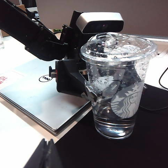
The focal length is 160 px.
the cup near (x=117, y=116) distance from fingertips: 15.6 centimetres
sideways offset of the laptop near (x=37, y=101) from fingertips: left by 5.4 centimetres
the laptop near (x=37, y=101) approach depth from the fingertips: 22.2 centimetres
